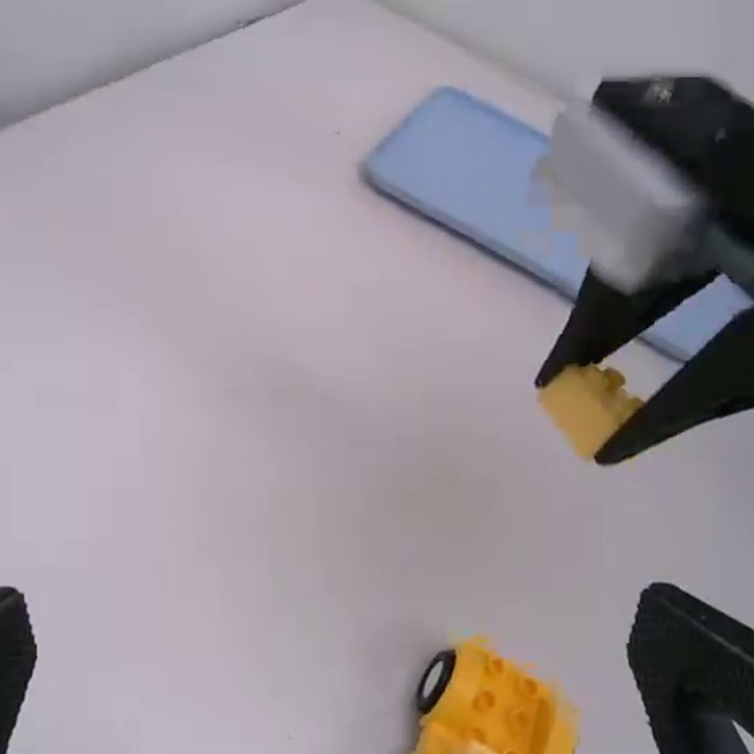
* **the small yellow block approach-axis distance ahead of gripper:** 5.4 inches
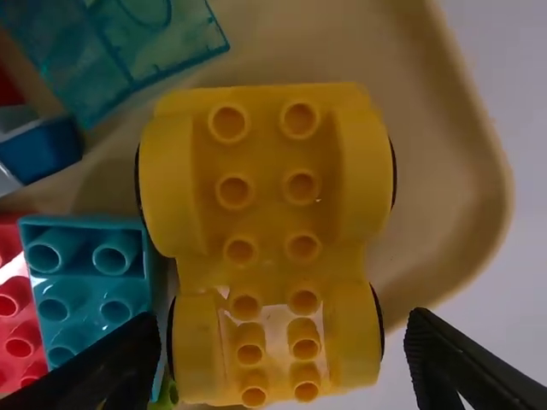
* **the tray at (497, 183) approach-axis distance ahead of gripper:** 0.9 inches
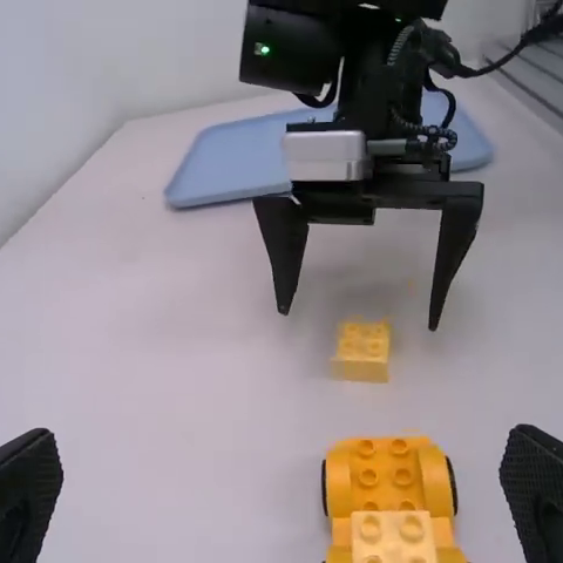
* **the block at (393, 538) approach-axis distance ahead of gripper:** 1.8 inches
